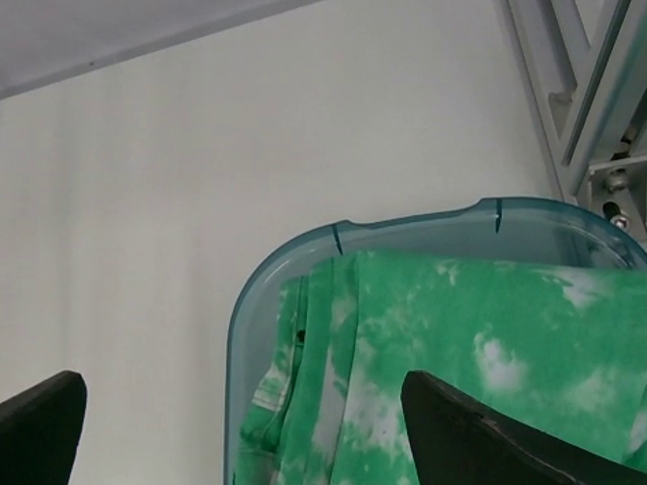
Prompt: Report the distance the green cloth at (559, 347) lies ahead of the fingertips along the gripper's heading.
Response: 7.4 centimetres

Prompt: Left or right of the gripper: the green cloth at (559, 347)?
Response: right

